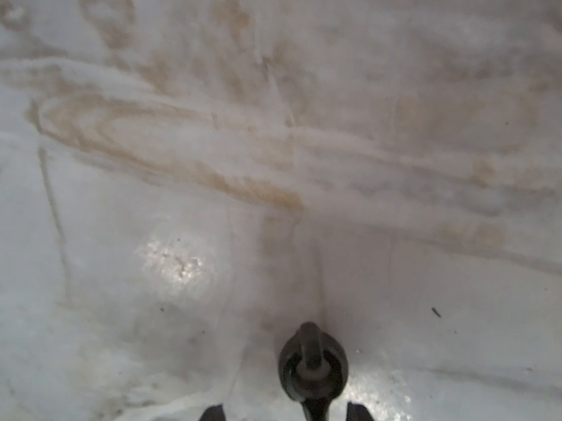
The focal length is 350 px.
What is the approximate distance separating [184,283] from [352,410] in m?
0.057

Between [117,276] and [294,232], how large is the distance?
0.054 meters

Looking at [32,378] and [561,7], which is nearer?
[561,7]

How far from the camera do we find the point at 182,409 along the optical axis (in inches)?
4.33

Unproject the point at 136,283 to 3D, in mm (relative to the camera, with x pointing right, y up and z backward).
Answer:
(-43, -21, -104)

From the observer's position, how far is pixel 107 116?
0.096 meters

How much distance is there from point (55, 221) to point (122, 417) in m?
0.063

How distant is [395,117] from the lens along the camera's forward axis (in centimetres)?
9.3

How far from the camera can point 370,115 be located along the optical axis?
0.093 metres

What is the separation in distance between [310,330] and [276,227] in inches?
1.16

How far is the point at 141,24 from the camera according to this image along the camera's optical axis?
0.092 m

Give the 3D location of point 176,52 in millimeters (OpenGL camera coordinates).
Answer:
(-27, 38, -93)

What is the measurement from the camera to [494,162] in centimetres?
9.3

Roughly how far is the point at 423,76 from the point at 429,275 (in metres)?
0.051

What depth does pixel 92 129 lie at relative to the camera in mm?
97

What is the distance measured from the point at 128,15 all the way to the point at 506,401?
15.1cm

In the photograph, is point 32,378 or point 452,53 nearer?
point 452,53

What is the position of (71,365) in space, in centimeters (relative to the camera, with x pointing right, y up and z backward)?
(-6.6, -4.6, -10.9)

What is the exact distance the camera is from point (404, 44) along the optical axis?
0.090 metres

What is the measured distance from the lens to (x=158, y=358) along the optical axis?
0.352 ft

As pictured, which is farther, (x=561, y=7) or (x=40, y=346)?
(x=40, y=346)
